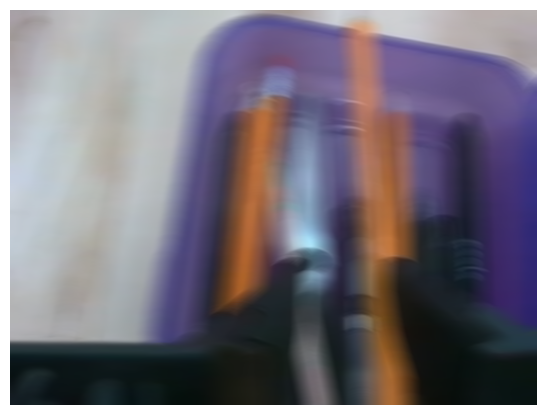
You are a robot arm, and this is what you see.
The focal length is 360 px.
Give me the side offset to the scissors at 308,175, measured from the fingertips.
Roughly 1.3 cm to the left.

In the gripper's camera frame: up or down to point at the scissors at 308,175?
Up, in its own frame.

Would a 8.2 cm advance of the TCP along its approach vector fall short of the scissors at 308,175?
No

